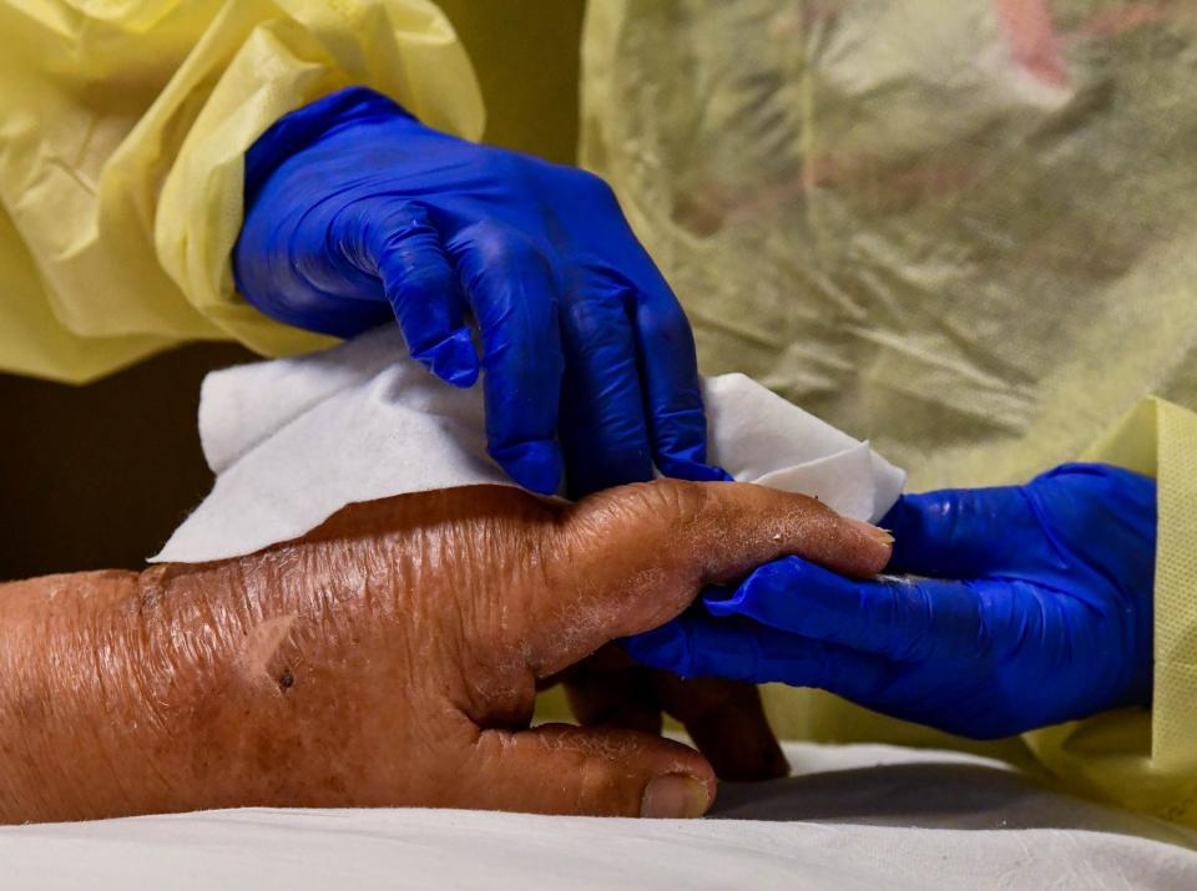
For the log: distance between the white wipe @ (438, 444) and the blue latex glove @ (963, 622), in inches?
approximately 6.2 inches
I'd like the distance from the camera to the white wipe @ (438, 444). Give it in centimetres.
approximately 48.7 centimetres
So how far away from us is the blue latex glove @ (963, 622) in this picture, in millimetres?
approximately 508 millimetres
